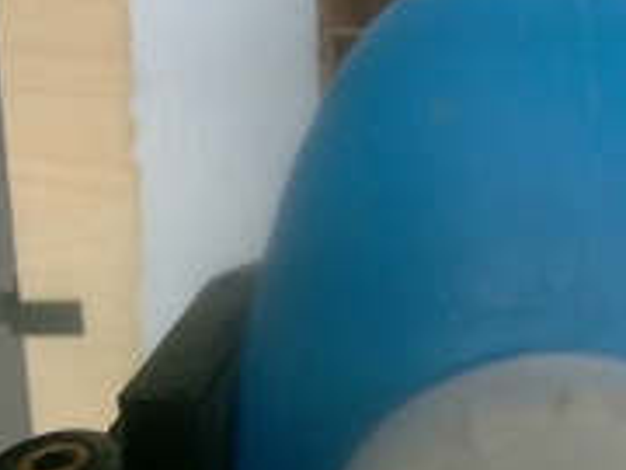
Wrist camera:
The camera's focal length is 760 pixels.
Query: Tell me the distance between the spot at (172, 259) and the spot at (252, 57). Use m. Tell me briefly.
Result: Somewhere around 0.125m.
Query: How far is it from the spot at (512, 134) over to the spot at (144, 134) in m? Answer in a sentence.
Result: It comes to 0.395m.
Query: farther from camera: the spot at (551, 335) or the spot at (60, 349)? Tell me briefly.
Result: Looks like the spot at (60, 349).
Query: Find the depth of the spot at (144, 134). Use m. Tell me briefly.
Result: Around 0.449m.
